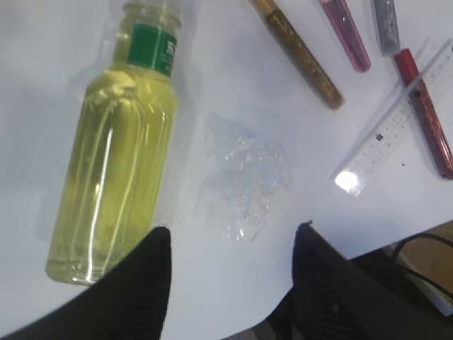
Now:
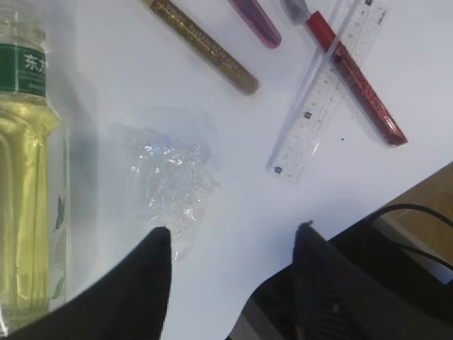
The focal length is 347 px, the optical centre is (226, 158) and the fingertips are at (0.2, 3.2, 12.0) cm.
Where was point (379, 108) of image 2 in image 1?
[442, 144]
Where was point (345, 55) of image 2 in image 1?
[424, 92]
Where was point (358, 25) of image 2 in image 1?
[442, 67]
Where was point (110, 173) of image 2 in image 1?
[198, 155]
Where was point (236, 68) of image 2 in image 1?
[328, 84]
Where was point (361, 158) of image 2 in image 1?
[416, 185]
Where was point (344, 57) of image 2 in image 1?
[422, 93]
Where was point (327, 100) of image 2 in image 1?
[399, 127]
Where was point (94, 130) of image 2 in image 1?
[193, 116]
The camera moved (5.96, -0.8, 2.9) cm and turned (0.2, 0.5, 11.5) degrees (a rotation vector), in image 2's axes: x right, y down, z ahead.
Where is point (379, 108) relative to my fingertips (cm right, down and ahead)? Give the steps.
Match in image 1: (442, 144)
Lens distortion: small
With the camera's turn undone = (442, 144) rotated by (-0.2, -0.5, -11.5) degrees = (431, 103)
Disparity in x = 431 - 379 = 52 px
Pixels from centre = 431 - 226 = 205 px
Depth = (focal length * move right - pixels from centre * move ahead) / disparity = (347 * 5.96 - 205 * 2.9) / 52 = (2068.12 - 594.5) / 52 = 1473.62 / 52 = 28.3 cm
Right of the camera ≈ 12.3 cm
Down from the camera ≈ -4.1 cm
Offset = (right, down, depth) - fingertips = (12.3, -4.1, 28.3) - (0.2, 3.2, 12.0) = (12.1, -7.3, 16.3) cm
Between the fingers? no
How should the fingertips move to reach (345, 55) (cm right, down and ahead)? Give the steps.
Match in image 1: (424, 92)
Lens distortion: small
With the camera's turn undone = (424, 92) rotated by (-0.2, -0.5, -11.5) degrees = (403, 56)
Disparity in x = 403 - 345 = 58 px
Pixels from centre = 403 - 226 = 177 px
Depth = (focal length * move right - pixels from centre * move ahead) / disparity = (347 * 5.96 - 177 * 2.9) / 58 = (2068.12 - 513.3) / 58 = 1554.82 / 58 = 26.8 cm
Right of the camera ≈ 9.1 cm
Down from the camera ≈ -7.9 cm
Offset = (right, down, depth) - fingertips = (9.1, -7.9, 26.8) - (0.2, 3.2, 12.0) = (8.9, -11.1, 14.8) cm
Between the fingers? no
